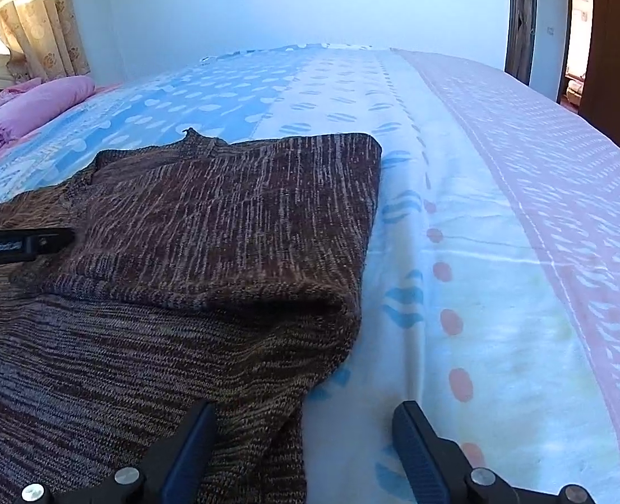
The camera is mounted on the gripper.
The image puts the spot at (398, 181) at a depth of 23 centimeters.
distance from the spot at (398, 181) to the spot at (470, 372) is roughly 14 centimeters
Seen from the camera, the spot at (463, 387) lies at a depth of 11 centimeters.
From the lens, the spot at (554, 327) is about 13 centimeters away.
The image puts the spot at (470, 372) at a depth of 12 centimeters.
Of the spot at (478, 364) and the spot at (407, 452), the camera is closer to the spot at (407, 452).
